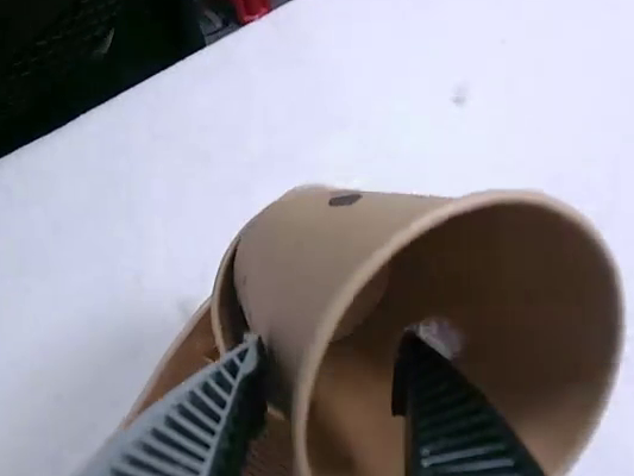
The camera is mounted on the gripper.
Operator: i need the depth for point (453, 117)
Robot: 359 mm
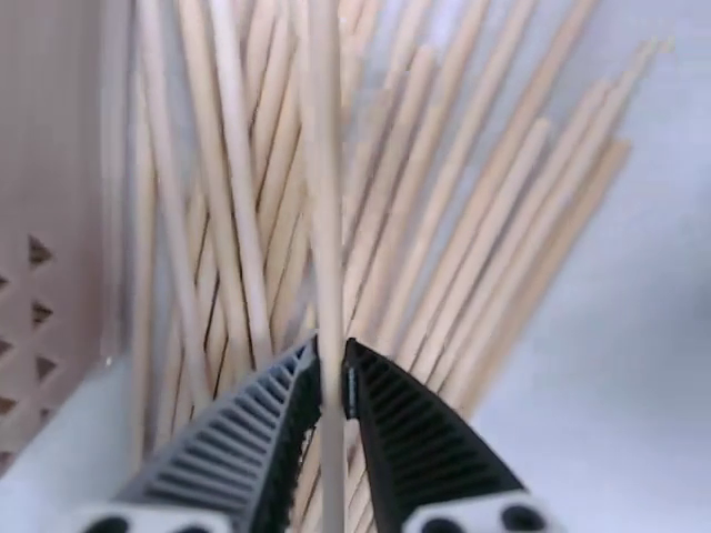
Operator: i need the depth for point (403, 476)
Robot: 89 mm
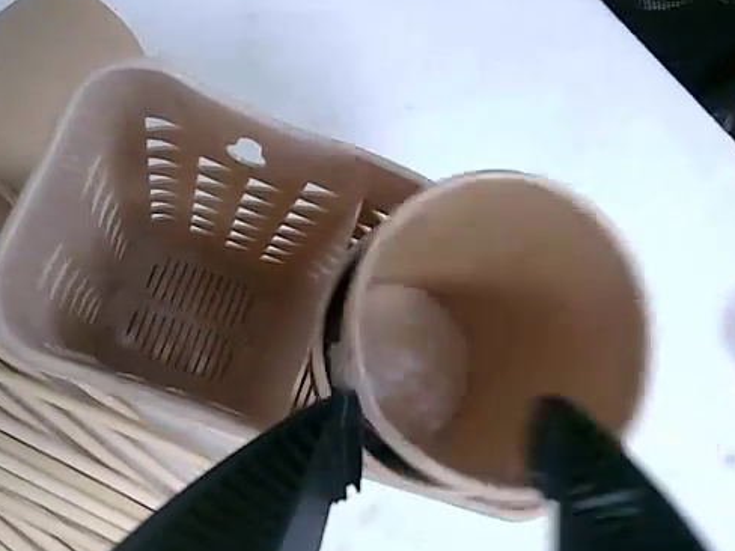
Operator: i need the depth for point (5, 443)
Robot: 276 mm
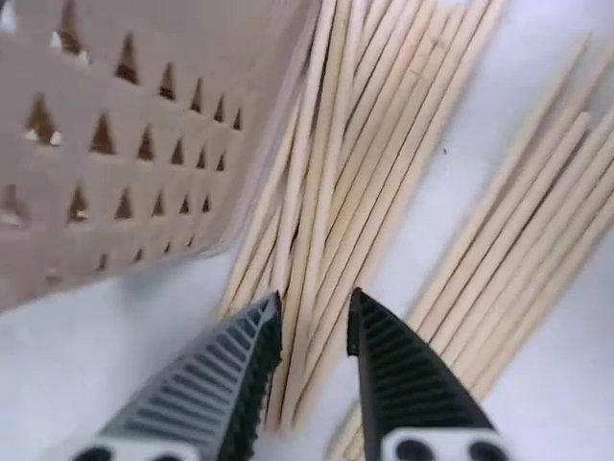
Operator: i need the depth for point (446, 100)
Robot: 161 mm
